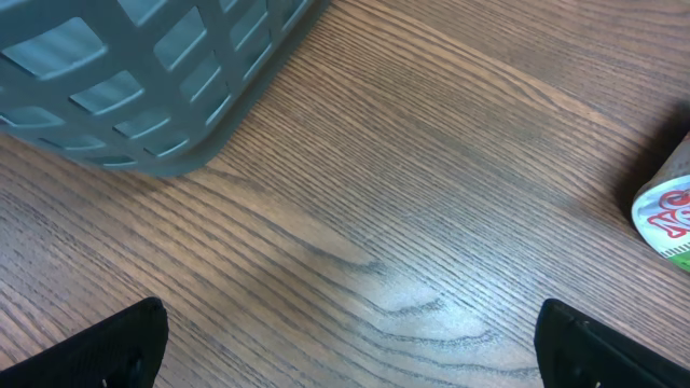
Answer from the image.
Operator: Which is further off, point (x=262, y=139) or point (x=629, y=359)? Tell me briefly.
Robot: Probably point (x=262, y=139).
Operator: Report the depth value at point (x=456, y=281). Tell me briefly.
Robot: 191 millimetres.
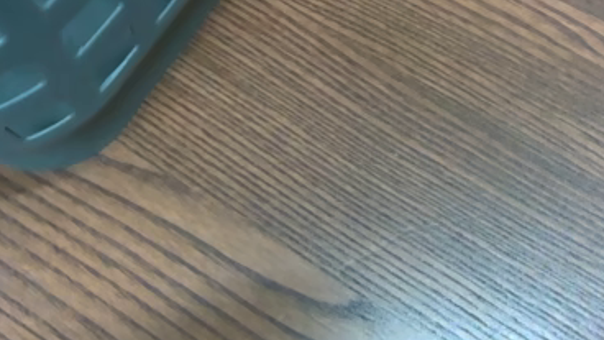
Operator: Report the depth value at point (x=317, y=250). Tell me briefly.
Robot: 199 millimetres.
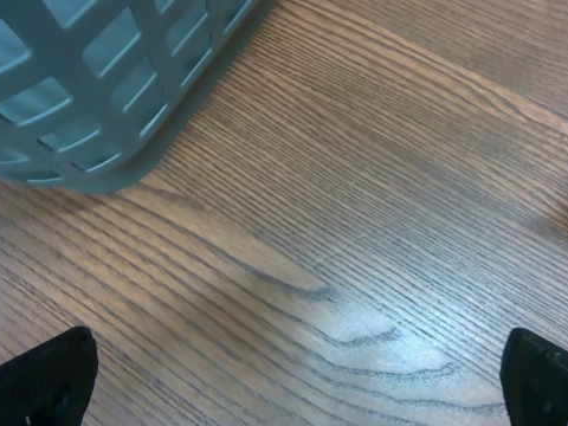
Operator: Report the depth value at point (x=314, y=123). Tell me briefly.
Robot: 224 millimetres.
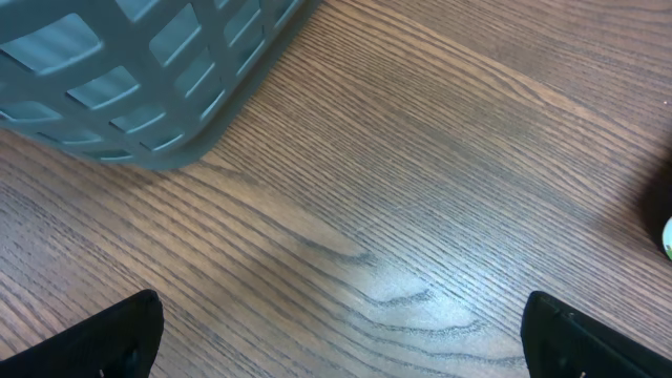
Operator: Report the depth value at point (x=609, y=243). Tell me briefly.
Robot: 196 millimetres.
